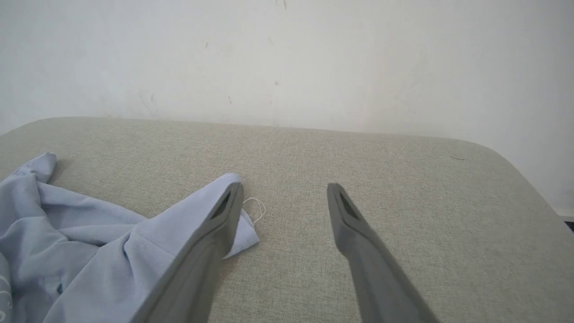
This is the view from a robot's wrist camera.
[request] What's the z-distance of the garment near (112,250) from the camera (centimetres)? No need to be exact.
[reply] I'd say 19cm.
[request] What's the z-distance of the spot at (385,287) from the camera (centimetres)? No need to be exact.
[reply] About 6cm.
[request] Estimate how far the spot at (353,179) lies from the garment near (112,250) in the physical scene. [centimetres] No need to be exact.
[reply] Estimated: 27cm.
